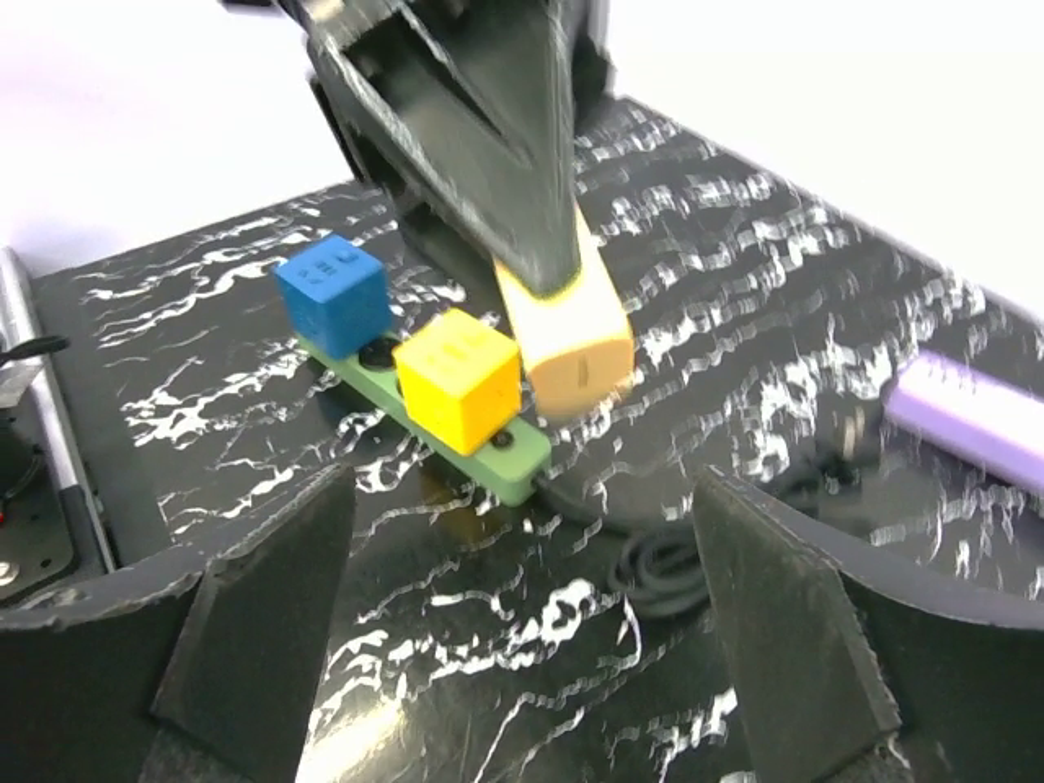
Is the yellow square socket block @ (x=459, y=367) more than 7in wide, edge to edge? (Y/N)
N
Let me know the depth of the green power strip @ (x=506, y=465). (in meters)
~0.42m
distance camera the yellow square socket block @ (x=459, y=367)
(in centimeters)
~40cm
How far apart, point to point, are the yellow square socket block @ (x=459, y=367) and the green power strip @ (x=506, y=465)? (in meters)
~0.07m
